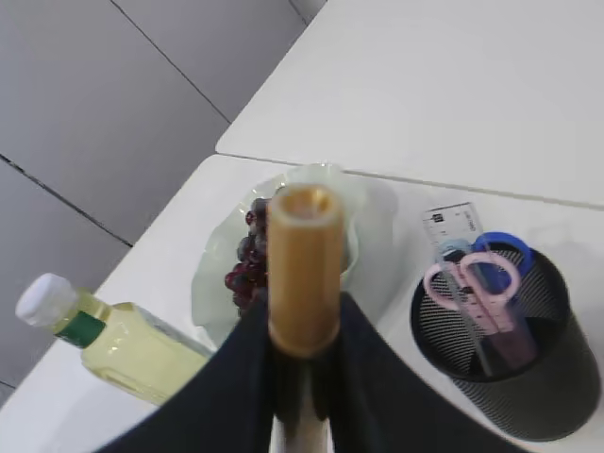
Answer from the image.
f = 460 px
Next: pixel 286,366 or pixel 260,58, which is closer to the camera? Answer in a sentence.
Pixel 286,366 and pixel 260,58 differ in depth, and the closer of them is pixel 286,366.
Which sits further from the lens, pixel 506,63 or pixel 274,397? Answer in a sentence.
Comparing pixel 506,63 and pixel 274,397, the more distant object is pixel 506,63.
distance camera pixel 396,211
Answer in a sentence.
Pixel 396,211 has a depth from the camera of 48.0 centimetres.
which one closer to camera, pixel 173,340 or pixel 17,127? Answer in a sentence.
Of pixel 173,340 and pixel 17,127, the lower depth value goes to pixel 173,340.
